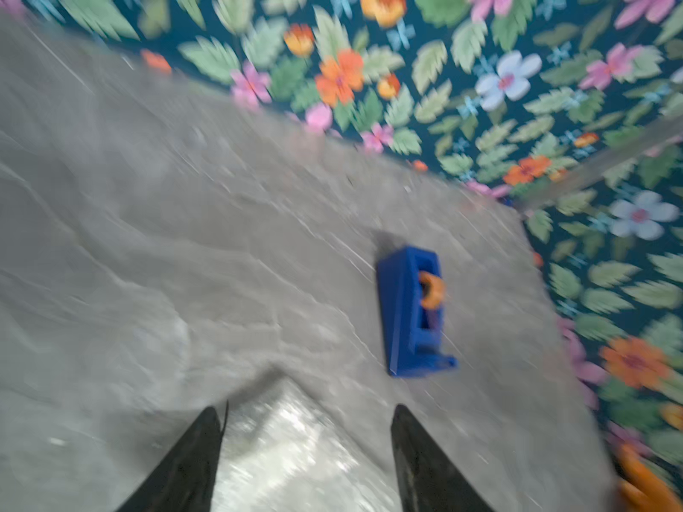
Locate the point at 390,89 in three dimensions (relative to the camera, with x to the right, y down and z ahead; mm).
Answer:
(75, -247, 465)

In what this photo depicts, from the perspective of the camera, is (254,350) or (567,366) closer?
(254,350)

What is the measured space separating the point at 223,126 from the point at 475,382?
50.9cm

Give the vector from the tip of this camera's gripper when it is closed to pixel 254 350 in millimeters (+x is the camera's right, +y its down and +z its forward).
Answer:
(-83, 42, 197)

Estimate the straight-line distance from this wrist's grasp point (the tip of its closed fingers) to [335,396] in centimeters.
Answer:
24.7

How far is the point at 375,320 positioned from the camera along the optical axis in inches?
15.48

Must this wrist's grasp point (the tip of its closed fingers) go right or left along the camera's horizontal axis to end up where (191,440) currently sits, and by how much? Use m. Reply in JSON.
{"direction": "left", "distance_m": 0.032}

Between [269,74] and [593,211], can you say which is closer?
[269,74]

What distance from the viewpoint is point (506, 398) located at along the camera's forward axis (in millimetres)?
482

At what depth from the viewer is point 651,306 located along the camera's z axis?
626mm

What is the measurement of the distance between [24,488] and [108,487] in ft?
0.167

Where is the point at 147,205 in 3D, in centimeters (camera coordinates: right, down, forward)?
(-20.8, -5.1, 28.8)

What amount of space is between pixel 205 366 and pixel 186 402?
0.031 metres

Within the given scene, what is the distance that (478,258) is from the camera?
0.590 m

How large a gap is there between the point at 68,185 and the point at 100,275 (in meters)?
0.094

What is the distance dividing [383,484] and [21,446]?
32.2cm

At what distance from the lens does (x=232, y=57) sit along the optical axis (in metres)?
0.386

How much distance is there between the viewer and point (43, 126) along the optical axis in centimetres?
26.3

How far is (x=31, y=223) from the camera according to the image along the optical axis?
0.230 m

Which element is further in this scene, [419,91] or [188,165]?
[419,91]

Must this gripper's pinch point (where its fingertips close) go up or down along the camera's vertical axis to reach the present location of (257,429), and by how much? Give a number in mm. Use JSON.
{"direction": "down", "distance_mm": 105}

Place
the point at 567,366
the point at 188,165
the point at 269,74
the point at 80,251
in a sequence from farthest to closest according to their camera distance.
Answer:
the point at 567,366, the point at 269,74, the point at 188,165, the point at 80,251

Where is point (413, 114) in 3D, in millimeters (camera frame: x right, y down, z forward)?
(120, -228, 508)

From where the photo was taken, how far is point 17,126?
0.251 m

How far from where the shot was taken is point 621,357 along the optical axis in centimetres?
65.7

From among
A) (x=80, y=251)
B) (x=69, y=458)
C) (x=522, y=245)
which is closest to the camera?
(x=69, y=458)

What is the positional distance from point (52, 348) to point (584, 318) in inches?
36.35
